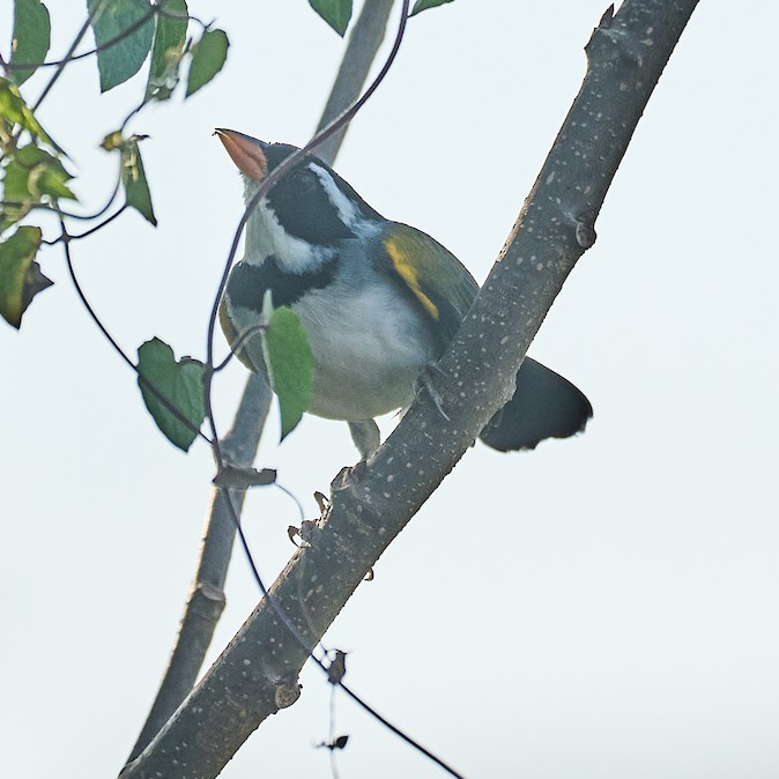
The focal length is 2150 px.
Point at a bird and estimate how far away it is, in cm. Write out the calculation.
Pixel: (363, 303)
Edge pixels: (214, 133), (539, 440)
Size in the image = sqrt((539 - 214)^2 + (440 - 133)^2) = 447 px
Actual size ≈ 11.5 cm
Distance = focal length * actual size / size in the image = 2150 * 11.5 / 447 = 55.3 cm
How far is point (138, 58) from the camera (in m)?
0.347
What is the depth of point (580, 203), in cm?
38.2
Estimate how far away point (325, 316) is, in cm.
54.7
